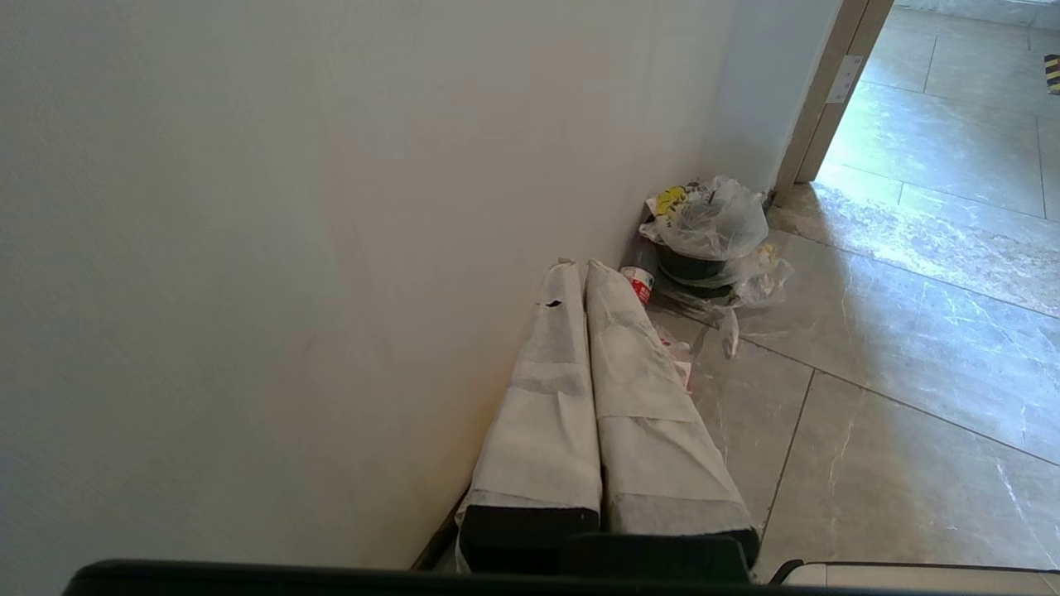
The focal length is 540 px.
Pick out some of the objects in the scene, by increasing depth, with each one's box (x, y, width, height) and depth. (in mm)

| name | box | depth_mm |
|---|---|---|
| clear plastic bag | [641, 175, 127, 86] | 913 |
| black bucket | [657, 244, 68, 39] | 945 |
| clear plastic bag | [654, 243, 139, 115] | 979 |

